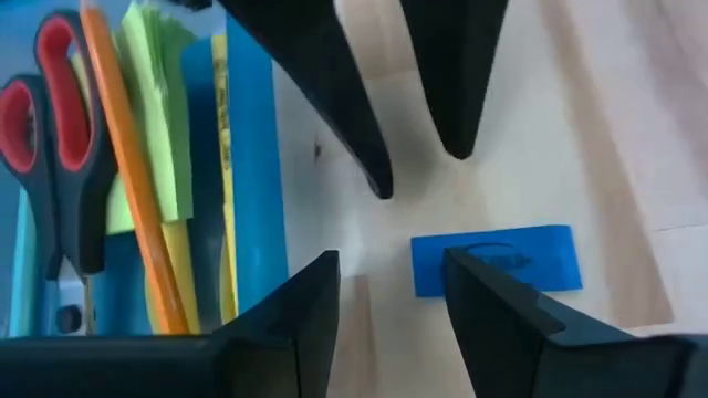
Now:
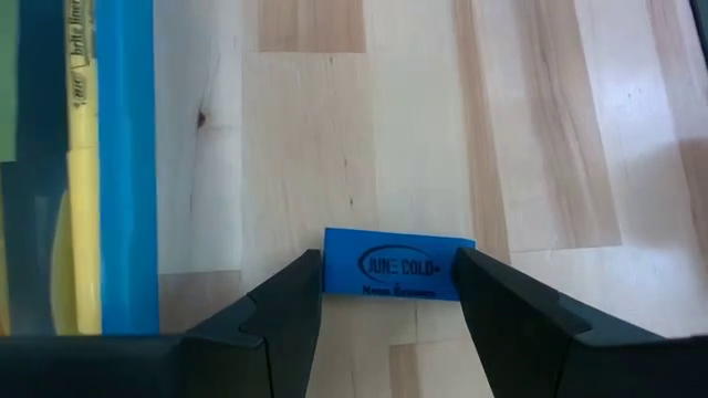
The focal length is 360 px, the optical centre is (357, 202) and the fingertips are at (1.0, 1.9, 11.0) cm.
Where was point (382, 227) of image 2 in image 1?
[494, 225]
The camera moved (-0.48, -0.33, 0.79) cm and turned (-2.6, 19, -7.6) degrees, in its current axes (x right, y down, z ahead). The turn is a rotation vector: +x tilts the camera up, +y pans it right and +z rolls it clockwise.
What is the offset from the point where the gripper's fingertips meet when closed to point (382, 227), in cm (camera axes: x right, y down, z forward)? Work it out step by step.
Same point in image 1: (494, 225)
Lens distortion: small
Without the rotation = (494, 225) rotated by (2.6, -19, 7.6) degrees = (366, 217)
Shift in x = 366 - 382 = -16 px
Pixels from centre = 366 - 357 = 9 px
Depth = (focal length * move right - pixels from centre * move ahead) / shift = (360 * (-0.48) - 9 * 0.79) / (-16) = (-172.8 - 7.11) / (-16) = -179.91 / (-16) = 11.2 cm
Right of the camera = (x - centre x) * depth / focal length = (382 - 357) * 11.2 / 360 = 0.8 cm
Down from the camera = (y - centre y) * depth / focal length = (227 - 202) * 11.2 / 360 = 0.8 cm
From the fingertips = (right, down, depth) - fingertips = (0.8, 0.8, 11.2) - (1.0, 1.9, 11.0) = (-0.2, -1.1, 0.2) cm
Is that point where the fingertips would close? maybe
